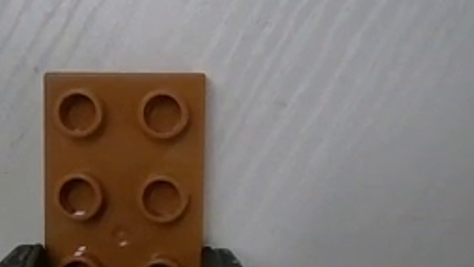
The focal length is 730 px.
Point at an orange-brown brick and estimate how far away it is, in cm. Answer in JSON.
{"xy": [122, 144], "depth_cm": 14.4}
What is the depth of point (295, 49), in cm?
14.5
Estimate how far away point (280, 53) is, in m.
0.14
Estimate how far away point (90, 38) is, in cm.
14.9
